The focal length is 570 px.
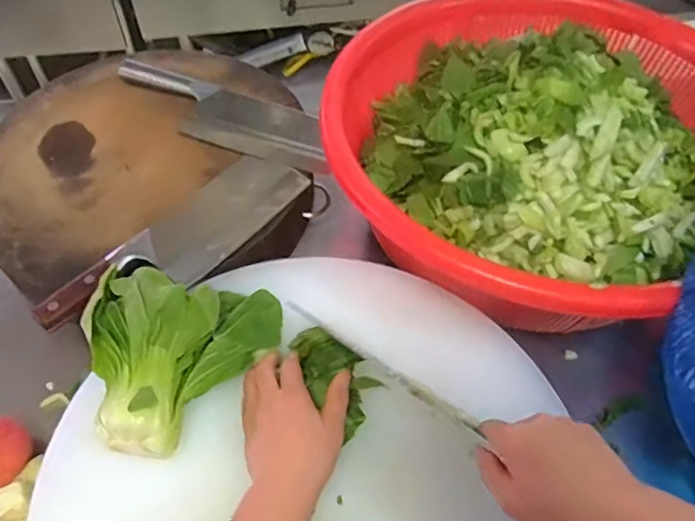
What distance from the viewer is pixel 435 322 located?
0.580 metres

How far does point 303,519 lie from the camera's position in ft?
1.279

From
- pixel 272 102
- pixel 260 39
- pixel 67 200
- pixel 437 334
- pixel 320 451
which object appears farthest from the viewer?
pixel 260 39

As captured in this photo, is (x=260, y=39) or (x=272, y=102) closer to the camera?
(x=272, y=102)

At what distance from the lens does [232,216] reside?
630 mm

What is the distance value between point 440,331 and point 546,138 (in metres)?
0.208

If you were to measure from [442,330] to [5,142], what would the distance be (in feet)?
1.903

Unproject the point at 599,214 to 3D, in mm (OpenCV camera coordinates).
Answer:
(228, -42, 534)

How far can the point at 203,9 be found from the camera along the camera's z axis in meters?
2.210

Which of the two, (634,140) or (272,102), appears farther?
(272,102)

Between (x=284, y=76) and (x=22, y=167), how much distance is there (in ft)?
4.804

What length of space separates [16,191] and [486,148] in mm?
528

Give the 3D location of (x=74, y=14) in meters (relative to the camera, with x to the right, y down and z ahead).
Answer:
(-1.020, -0.916, 2.049)

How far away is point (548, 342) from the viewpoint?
628 millimetres

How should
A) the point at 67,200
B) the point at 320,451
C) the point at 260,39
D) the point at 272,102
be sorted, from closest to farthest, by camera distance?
the point at 320,451 < the point at 67,200 < the point at 272,102 < the point at 260,39

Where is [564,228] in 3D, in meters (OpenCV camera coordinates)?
(0.194, -0.029, 0.528)

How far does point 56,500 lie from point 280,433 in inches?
7.89

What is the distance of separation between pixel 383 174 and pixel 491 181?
0.397ft

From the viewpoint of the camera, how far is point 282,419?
0.447 m

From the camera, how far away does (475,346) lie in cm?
56.1

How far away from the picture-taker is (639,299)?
46.9 cm

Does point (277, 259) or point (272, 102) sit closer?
point (277, 259)

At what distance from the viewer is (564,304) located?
48.7 centimetres
